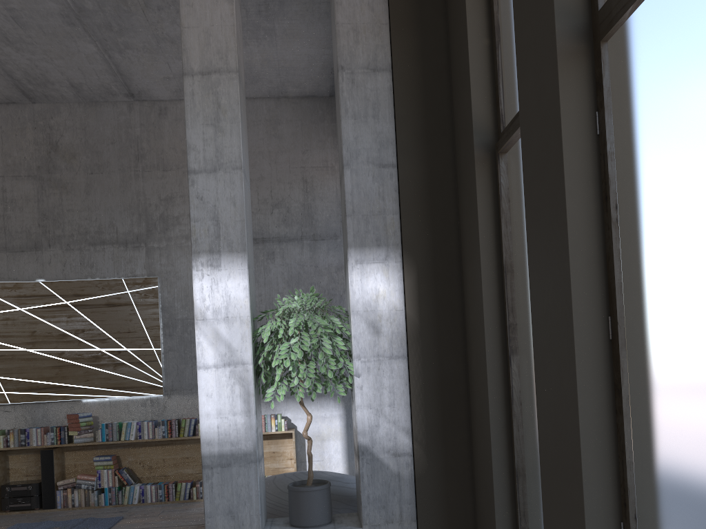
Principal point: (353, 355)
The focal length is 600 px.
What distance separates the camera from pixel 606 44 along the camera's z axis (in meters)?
2.64

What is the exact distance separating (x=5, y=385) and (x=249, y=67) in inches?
192

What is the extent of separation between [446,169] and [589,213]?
205 cm

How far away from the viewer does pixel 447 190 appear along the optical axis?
4553 millimetres

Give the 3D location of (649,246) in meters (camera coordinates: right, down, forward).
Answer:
(1.18, -0.44, 2.40)

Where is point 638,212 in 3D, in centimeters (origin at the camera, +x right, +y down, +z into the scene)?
(117, -58, 247)

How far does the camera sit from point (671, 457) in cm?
233

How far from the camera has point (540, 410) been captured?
122 inches

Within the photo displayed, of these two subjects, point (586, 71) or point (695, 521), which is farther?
point (586, 71)

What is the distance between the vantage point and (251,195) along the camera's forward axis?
7.86 meters

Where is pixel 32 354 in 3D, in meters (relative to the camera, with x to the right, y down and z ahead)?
(-4.00, -0.01, 7.54)

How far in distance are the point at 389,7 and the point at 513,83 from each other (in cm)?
139

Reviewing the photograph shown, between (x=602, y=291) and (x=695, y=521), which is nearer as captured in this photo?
(x=695, y=521)

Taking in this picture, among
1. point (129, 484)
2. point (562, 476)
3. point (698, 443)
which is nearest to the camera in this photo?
point (698, 443)

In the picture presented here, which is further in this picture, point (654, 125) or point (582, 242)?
point (582, 242)

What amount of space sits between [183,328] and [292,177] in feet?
7.94

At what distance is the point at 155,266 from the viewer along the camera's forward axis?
7758 mm

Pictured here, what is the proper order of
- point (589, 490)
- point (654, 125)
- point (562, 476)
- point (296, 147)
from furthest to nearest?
point (296, 147) → point (562, 476) → point (589, 490) → point (654, 125)

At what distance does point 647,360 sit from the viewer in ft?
8.08

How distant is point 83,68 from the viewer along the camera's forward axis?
690 centimetres

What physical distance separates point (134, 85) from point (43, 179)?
1.68 metres

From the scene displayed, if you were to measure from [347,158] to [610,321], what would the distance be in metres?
2.55

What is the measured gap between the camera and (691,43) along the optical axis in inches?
82.0
